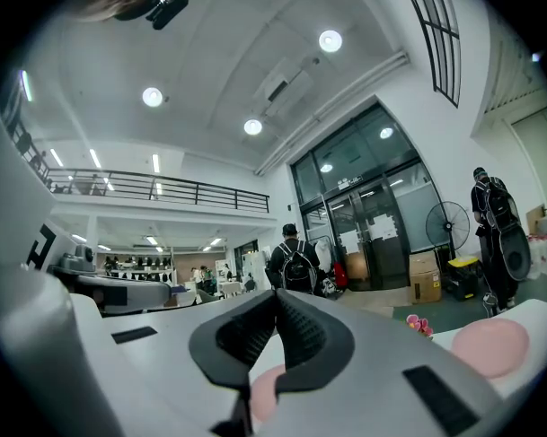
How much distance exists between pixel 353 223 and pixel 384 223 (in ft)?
2.68

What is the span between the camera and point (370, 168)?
3.05m

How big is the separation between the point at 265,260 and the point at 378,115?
6.14 meters

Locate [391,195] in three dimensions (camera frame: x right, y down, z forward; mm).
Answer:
(2787, -582, 2601)

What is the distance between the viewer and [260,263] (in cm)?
515.8

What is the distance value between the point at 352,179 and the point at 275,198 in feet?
10.02

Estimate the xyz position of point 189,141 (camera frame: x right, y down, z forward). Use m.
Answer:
(-3.162, -2.943, 4.337)

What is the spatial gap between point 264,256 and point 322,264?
2.44 meters

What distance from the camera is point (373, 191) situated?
116.25 inches

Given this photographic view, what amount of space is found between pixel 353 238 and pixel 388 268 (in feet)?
3.87

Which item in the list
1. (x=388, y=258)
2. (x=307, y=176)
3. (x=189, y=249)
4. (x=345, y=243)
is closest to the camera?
(x=388, y=258)

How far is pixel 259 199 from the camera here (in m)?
5.51

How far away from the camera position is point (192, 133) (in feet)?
14.42

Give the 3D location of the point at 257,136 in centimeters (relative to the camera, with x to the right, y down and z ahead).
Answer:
(-71.4, -356.9, 543.7)

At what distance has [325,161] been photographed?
426.0cm

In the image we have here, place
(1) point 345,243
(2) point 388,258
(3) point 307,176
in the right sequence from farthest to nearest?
(3) point 307,176 > (1) point 345,243 > (2) point 388,258

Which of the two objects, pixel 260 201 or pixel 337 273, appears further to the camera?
pixel 260 201

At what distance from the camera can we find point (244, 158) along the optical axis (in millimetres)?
5784

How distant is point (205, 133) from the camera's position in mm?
4714

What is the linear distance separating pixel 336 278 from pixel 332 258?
1.993ft

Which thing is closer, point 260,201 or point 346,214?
point 346,214

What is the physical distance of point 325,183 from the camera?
13.867 ft

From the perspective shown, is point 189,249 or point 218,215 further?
point 189,249
